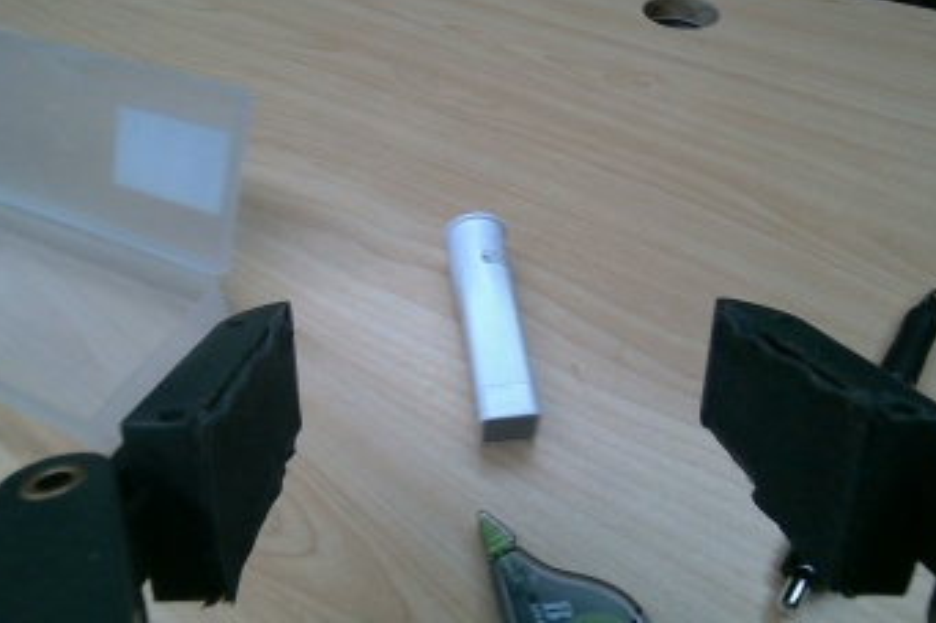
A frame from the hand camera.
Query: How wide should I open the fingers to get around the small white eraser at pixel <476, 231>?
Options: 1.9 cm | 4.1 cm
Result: 1.9 cm
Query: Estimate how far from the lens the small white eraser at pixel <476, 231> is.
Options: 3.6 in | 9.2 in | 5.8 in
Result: 9.2 in
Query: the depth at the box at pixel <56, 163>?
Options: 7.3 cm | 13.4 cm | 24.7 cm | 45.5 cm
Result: 24.7 cm
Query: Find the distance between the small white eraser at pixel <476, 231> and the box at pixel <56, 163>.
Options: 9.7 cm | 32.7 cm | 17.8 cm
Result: 17.8 cm
